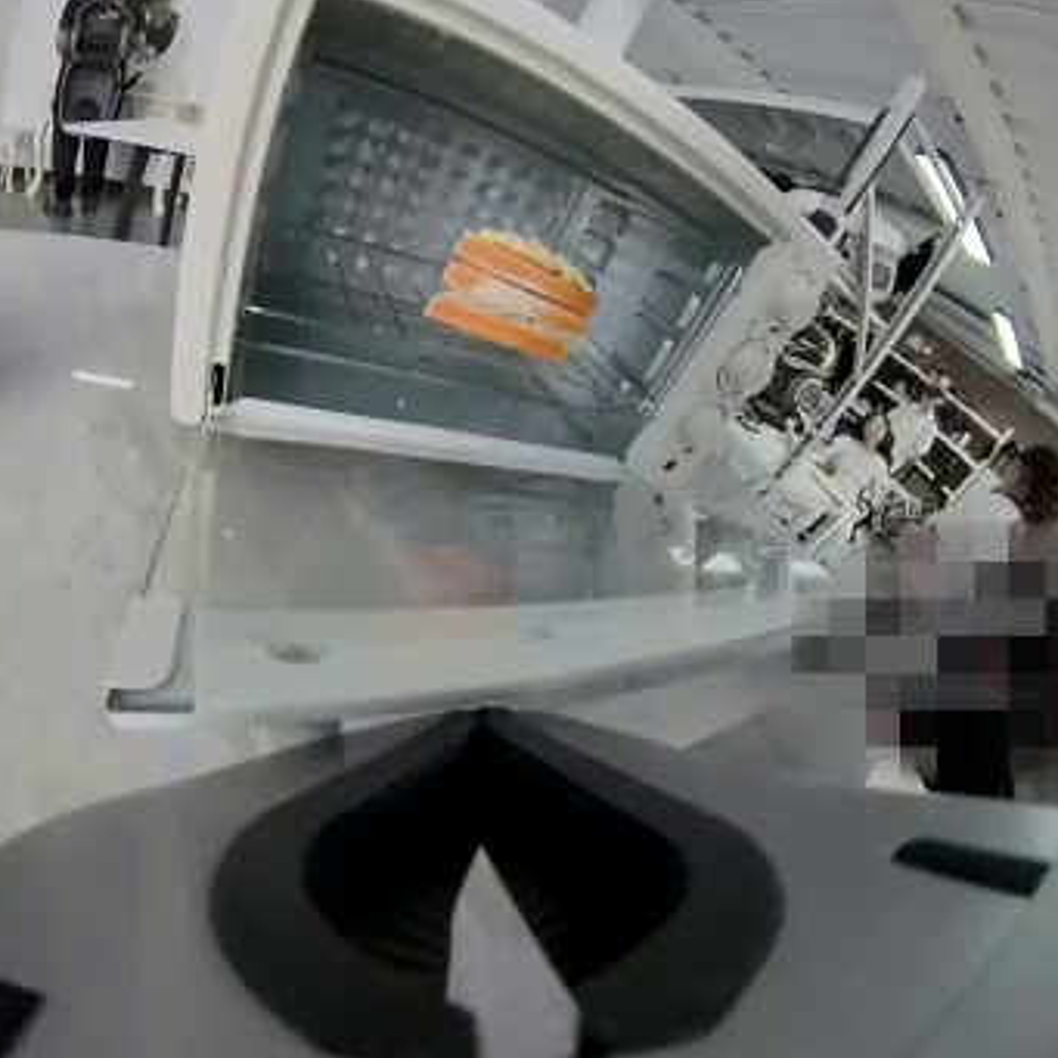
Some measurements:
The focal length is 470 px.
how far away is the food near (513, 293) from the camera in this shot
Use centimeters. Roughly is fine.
Roughly 30 cm from the viewpoint.
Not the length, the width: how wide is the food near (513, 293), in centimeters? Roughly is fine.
I'd put it at 7 cm.
